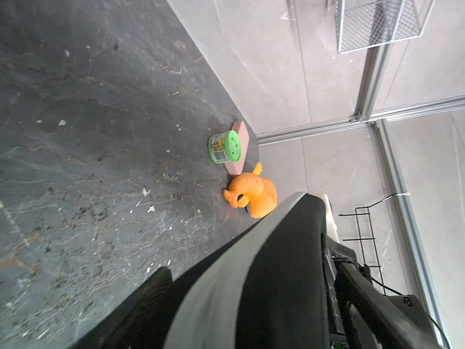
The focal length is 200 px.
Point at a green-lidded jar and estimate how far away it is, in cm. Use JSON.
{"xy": [224, 145], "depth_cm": 42.3}
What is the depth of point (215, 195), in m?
0.440
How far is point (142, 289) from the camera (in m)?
0.075
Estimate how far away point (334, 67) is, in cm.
54.4
